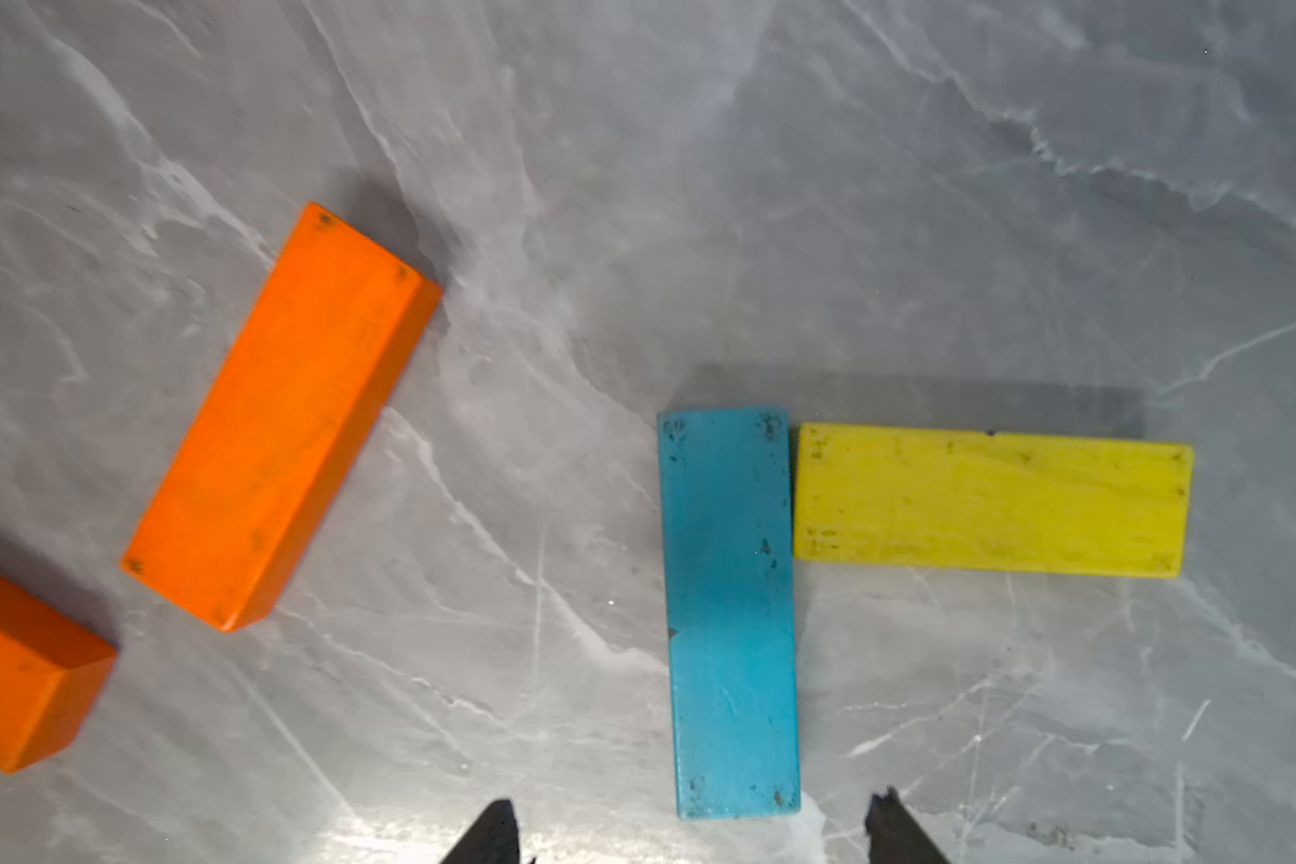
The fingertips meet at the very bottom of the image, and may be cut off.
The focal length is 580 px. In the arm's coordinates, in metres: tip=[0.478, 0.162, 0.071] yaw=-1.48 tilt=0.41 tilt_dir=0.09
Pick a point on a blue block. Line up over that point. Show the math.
Blue block: pixel (732, 615)
Spot straight below the gripper: (699, 727)
Offset right in the picture ≈ 0.007 m
Offset up in the picture ≈ 0.024 m
Picture right, in the arm's axes = (cos(yaw), sin(yaw)) = (cos(-1.48), sin(-1.48)) = (0.091, -0.996)
Picture up, in the arm's axes = (-sin(yaw), cos(yaw)) = (0.996, 0.091)
Move = offset right × picture right + offset up × picture up = 0.007 × (0.091, -0.996) + 0.024 × (0.996, 0.091) = (0.025, -0.005) m
New position = tip + move = (0.478, 0.162) + (0.025, -0.005) = (0.503, 0.157) m
Distance to move = √(0.025² + (-0.005)²) = 0.025 m
Lined up already (within 0.02 m)? 0.025 ≥ 0.02, so no
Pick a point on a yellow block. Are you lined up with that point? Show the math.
Yellow block: pixel (991, 499)
Spot straight below the gripper: (699, 727)
Offset right in the picture ≈ 0.066 m
Offset up in the picture ≈ 0.050 m
Picture right, in the arm's axes = (cos(yaw), sin(yaw)) = (cos(-1.48), sin(-1.48)) = (0.091, -0.996)
Picture up, in the arm's axes = (-sin(yaw), cos(yaw)) = (0.996, 0.091)
Move = offset right × picture right + offset up × picture up = 0.066 × (0.091, -0.996) + 0.050 × (0.996, 0.091) = (0.056, -0.061) m
New position = tip + move = (0.478, 0.162) + (0.056, -0.061) = (0.534, 0.101) m
Distance to move = √(0.056² + (-0.061)²) = 0.083 m
Lined up (within 0.02 m)? 0.083 ≥ 0.02, so no
